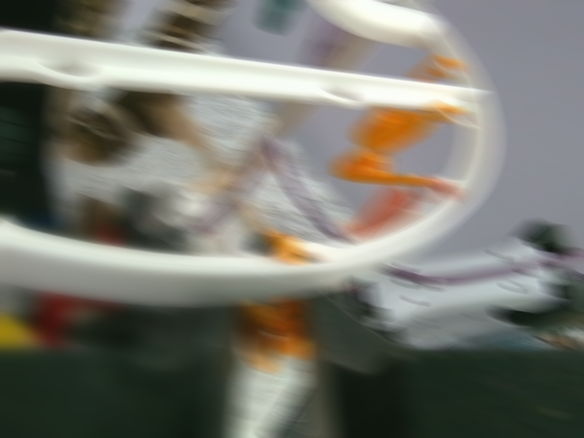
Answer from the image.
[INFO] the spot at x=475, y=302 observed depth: 38.2 centimeters.
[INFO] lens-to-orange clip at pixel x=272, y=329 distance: 12.1 centimeters.
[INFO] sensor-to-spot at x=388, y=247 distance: 12.9 centimeters.
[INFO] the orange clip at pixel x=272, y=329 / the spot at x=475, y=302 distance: 32.2 centimeters.
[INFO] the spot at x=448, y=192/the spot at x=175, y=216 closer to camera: The spot at x=448, y=192.
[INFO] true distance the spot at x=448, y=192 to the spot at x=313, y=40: 77.8 centimeters.
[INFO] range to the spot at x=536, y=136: 71.3 centimeters.
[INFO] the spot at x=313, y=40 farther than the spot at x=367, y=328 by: 75.3 centimeters.
